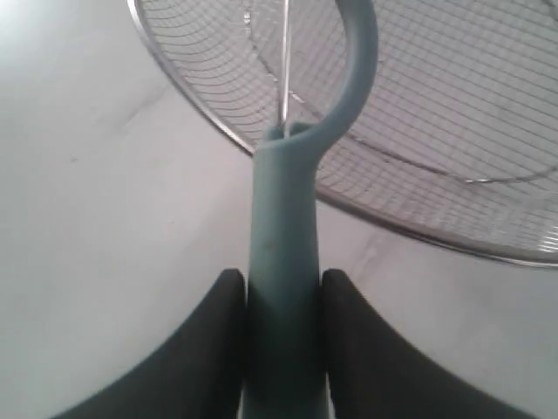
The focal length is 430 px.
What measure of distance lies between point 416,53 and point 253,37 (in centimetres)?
10.1

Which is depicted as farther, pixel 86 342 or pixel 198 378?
pixel 86 342

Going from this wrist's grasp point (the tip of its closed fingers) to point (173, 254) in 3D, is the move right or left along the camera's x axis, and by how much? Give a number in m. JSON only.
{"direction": "left", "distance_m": 0.064}

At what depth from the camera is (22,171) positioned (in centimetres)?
30.5

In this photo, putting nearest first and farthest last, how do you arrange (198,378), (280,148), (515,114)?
(198,378) < (280,148) < (515,114)

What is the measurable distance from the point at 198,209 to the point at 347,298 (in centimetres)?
17.9

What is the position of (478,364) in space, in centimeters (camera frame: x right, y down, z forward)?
(9.8, 8.5, 21.4)

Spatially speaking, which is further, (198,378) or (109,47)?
(109,47)

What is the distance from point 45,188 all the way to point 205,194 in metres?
0.12

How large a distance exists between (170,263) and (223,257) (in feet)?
0.11

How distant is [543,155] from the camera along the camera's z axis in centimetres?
22.3

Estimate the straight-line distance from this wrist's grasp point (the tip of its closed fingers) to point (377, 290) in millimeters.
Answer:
125

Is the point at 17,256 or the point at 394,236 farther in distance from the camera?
the point at 17,256

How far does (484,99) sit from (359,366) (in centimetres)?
20.7

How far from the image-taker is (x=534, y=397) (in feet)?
0.67

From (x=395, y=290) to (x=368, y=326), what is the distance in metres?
0.15

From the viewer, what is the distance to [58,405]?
10.18 inches

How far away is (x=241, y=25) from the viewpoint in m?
0.28

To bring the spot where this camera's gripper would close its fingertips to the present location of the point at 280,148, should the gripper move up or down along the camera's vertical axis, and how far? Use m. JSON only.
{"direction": "up", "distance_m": 0.043}

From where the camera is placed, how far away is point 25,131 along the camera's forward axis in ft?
1.02

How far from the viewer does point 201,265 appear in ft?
0.84

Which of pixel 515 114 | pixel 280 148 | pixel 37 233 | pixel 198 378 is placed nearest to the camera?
pixel 198 378

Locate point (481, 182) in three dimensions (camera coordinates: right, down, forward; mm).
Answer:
(107, -4, 227)

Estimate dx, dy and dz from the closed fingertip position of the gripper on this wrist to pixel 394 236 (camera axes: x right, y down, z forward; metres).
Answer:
(0.064, -0.007, 0.115)

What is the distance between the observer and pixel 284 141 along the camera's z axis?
0.385ft

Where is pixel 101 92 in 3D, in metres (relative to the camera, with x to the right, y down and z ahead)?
(-0.124, -0.068, 0.302)

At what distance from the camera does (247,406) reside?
0.317ft
